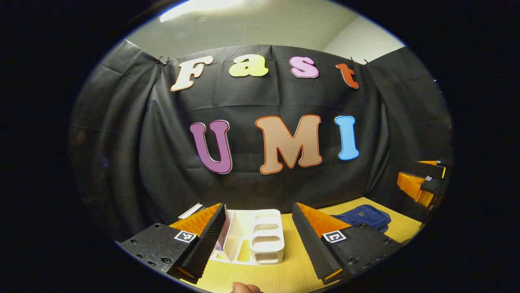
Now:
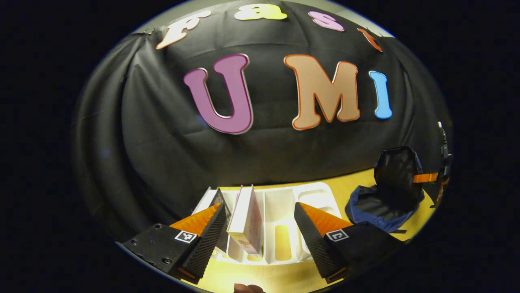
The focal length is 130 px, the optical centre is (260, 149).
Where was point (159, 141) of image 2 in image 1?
[165, 169]
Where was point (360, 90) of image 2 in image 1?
[322, 138]
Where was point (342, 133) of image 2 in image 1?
[306, 175]
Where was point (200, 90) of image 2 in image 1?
[200, 139]
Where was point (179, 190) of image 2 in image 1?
[174, 209]
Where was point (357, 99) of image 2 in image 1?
[318, 147]
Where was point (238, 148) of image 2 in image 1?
[223, 184]
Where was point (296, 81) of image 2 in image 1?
[263, 139]
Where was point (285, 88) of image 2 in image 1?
[257, 142]
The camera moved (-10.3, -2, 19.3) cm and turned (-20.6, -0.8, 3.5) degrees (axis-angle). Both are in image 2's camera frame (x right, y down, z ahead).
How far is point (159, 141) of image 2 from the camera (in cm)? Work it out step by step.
In image 1: (165, 169)
Lens distortion: too large to triangulate
Depth ~ 45.6 cm
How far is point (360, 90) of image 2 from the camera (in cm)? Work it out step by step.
In image 1: (322, 138)
Lens distortion: too large to triangulate
Depth ~ 39.1 cm
